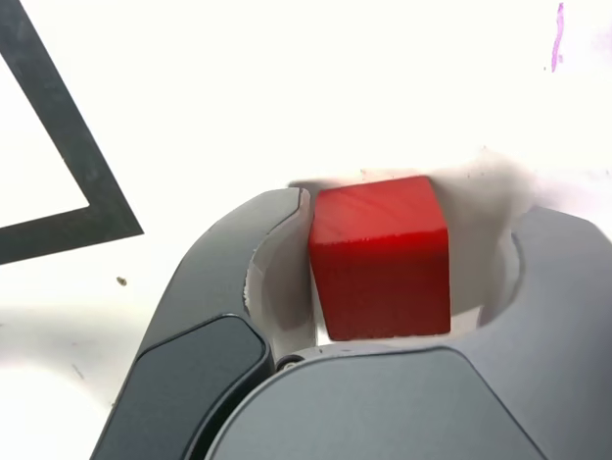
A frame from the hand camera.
the depth at the point at <526, 192>? Give it in meters. Reply in plain English. -> Its depth is about 0.137 m.
Where along the depth axis is the point at <245, 153>, counting from the camera? Give it in meters. Reply in plain English. -> About 0.141 m from the camera.
Give me the depth of the point at <217, 391>. Give it in meters. Reply in plain English. -> I'd estimate 0.062 m.
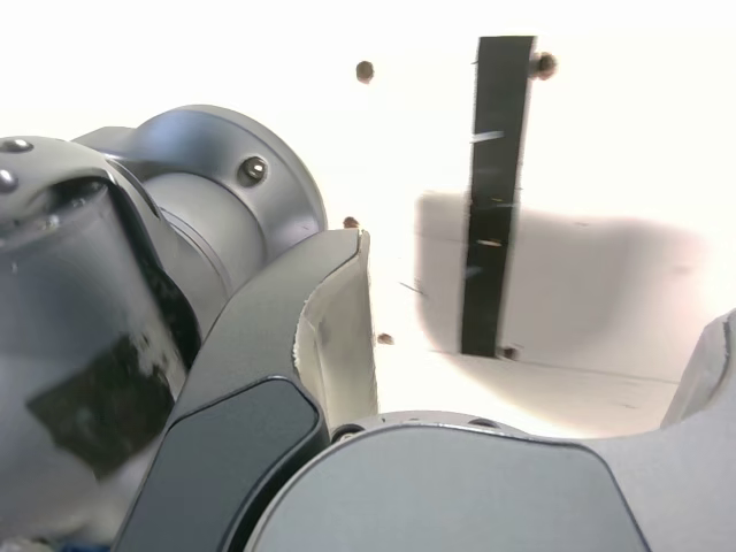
the depth at the point at <600, 107>? Give it in meters. Reply in plain English. -> Its depth is about 0.158 m.
Where along the depth axis is the point at <289, 399>, counting from the camera? Give it in meters. Reply in plain English. -> About 0.071 m from the camera.
Give me the depth of the point at <600, 519>. Give it in meters. Reply in plain English. -> I'd estimate 0.049 m.
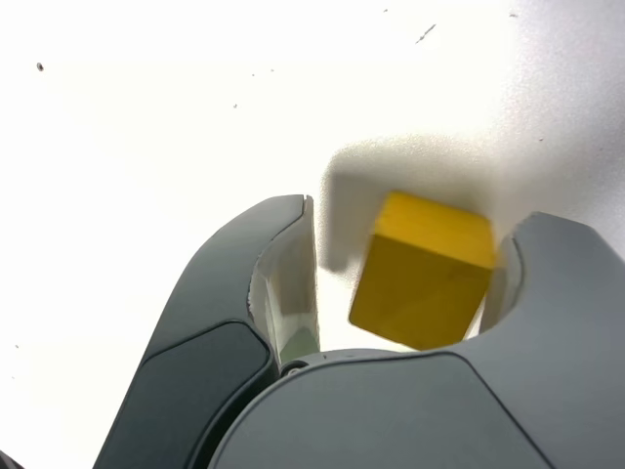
the depth at the point at <104, 417>? Give it in meters. Reply in plain English. -> Its depth is about 0.329 m.
Where along the depth axis is the point at <501, 137>, counting from the camera? Give it in meters. Reply in plain English. -> About 0.133 m from the camera.
Give me the depth of the point at <161, 171>. Give it in meters. Reply in plain English. -> I'd estimate 0.190 m.
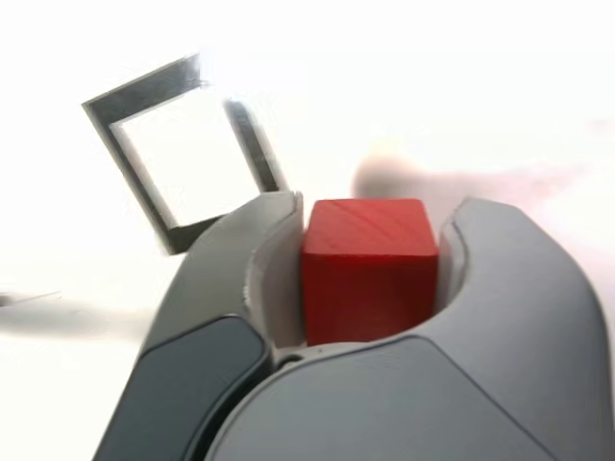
the depth at the point at <262, 140>? Give it in meters. Reply in plain English. -> Its depth is about 0.207 m.
Where along the depth axis is the point at <201, 352>, counting from the camera? Give it in meters. Reply in plain English. -> About 0.068 m from the camera.
Give me the depth of the point at <552, 60>. Give it in meters. Reply in plain English. -> I'd estimate 0.169 m.
